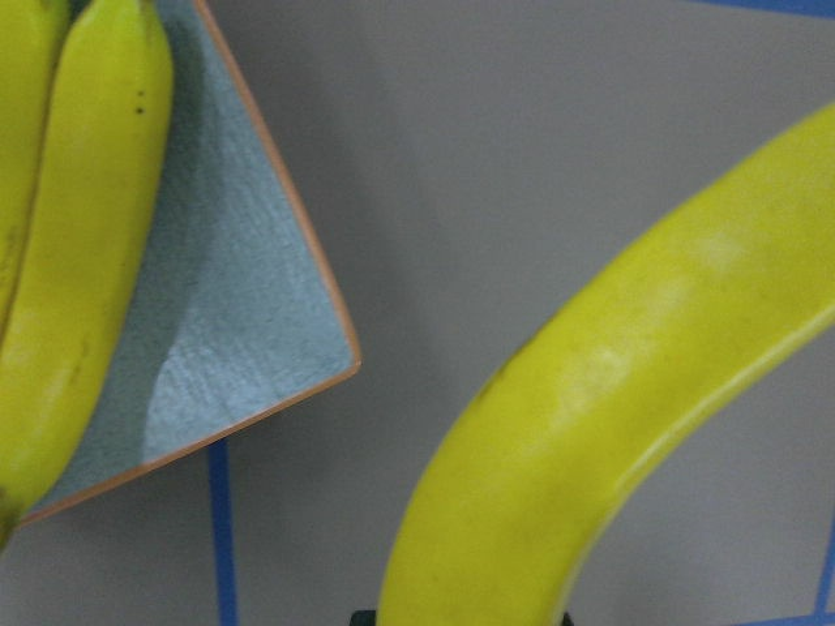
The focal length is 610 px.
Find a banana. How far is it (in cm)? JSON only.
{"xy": [723, 287], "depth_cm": 9.0}
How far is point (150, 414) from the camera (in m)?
0.241
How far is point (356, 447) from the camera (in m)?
0.337
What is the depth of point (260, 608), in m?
0.346
